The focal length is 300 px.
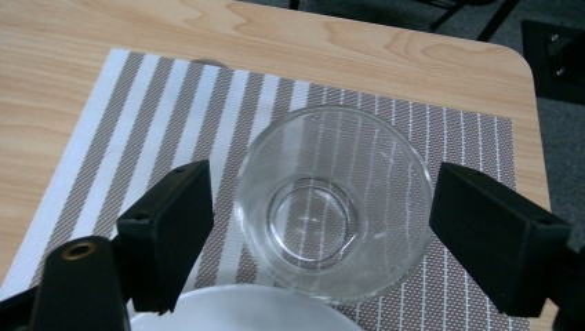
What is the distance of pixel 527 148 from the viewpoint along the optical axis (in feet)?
0.700

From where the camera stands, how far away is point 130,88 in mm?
213

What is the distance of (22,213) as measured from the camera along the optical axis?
0.596 ft

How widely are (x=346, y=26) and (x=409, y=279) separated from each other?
0.192 metres

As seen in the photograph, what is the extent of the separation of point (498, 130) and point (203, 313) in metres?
0.229

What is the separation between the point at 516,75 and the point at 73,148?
1.076 feet

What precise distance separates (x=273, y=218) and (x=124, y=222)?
0.118 m

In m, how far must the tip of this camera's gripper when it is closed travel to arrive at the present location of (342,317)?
0.073

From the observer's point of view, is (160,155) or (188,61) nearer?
(160,155)

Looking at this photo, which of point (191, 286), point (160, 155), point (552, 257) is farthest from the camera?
point (160, 155)

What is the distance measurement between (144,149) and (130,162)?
0.012m

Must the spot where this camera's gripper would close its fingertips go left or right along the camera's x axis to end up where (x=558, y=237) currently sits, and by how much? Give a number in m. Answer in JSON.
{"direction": "right", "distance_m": 0.048}

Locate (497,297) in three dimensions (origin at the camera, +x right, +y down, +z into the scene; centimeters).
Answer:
(5.0, 3.2, 7.2)

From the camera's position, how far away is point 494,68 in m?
0.235

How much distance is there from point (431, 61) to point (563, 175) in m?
0.929

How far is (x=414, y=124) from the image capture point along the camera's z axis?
215 millimetres

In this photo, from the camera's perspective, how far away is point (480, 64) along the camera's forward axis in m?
0.235

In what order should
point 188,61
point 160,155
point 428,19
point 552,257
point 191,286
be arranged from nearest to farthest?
point 552,257 → point 191,286 → point 160,155 → point 188,61 → point 428,19

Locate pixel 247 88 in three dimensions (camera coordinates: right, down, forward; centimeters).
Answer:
(-3.2, -5.5, 21.7)

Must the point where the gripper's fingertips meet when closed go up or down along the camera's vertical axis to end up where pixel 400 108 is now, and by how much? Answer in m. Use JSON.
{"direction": "up", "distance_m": 0.048}

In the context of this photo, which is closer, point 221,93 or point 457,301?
point 457,301

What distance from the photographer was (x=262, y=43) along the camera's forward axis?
231 mm

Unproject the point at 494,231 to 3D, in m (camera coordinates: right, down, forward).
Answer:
(0.049, 0.016, 0.072)

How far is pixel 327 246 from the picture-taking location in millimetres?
176

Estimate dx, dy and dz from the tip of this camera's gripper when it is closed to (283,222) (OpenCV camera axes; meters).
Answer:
(-0.014, 0.028, 0.068)

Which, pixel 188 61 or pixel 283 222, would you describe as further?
pixel 188 61

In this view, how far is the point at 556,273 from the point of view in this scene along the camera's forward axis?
0.065 meters
